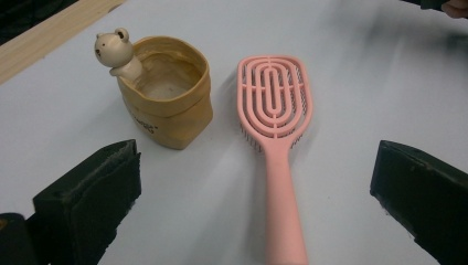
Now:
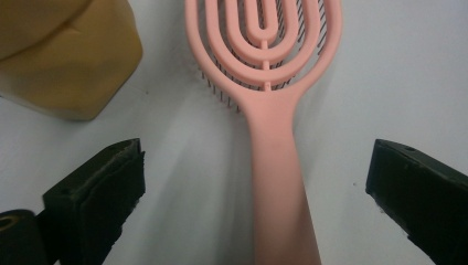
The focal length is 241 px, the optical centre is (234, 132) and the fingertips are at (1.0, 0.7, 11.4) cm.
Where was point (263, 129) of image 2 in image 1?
[271, 156]
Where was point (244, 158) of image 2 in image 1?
[262, 177]
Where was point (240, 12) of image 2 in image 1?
[262, 101]
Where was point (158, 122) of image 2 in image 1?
[215, 154]
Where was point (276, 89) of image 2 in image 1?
[280, 138]
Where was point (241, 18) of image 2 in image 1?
[263, 104]
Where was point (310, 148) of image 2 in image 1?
[301, 175]
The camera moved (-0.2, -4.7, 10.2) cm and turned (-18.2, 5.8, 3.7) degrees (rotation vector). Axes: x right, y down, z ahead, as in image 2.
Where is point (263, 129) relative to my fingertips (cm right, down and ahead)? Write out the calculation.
Match in image 1: (271, 156)
Lens distortion: small
Without the rotation = (271, 156) rotated by (18.2, -5.8, -3.7) degrees = (246, 77)
Shift in y = 77 - 129 = -52 px
Pixels from centre = 77 - 132 = -55 px
Depth = (focal length * move down - pixels from centre * move ahead) / shift = (241 * (-4.7) - (-55) * 10.2) / (-52) = (-1132.7 - (-561)) / (-52) = -571.7 / (-52) = 11.0 cm
Right of the camera = (x - centre x) * depth / focal length = (263 - 234) * 11.0 / 241 = 1.3 cm
Down from the camera = (y - centre y) * depth / focal length = (129 - 132) * 11.0 / 241 = -0.1 cm
Offset = (right, down, depth) - fingertips = (1.3, -0.1, 11.0) - (1.0, 0.7, 11.4) = (0.3, -0.8, -0.4) cm
Would the fingertips close on that exact spot? yes
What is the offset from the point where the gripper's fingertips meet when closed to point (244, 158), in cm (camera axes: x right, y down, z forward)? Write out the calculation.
Match in image 1: (262, 177)
Lens distortion: small
Without the rotation = (262, 177) rotated by (18.2, -5.8, -3.7) degrees = (238, 99)
Shift in y = 99 - 158 = -59 px
Pixels from centre = 99 - 132 = -33 px
Depth = (focal length * move down - pixels from centre * move ahead) / shift = (241 * (-4.7) - (-33) * 10.2) / (-59) = (-1132.7 - (-336.6)) / (-59) = -796.1 / (-59) = 13.5 cm
Right of the camera = (x - centre x) * depth / focal length = (244 - 234) * 13.5 / 241 = 0.6 cm
Down from the camera = (y - centre y) * depth / focal length = (158 - 132) * 13.5 / 241 = 1.5 cm
Offset = (right, down, depth) - fingertips = (0.6, 1.5, 13.5) - (1.0, 0.7, 11.4) = (-0.4, 0.8, 2.1) cm
Would the fingertips close on that exact spot? no
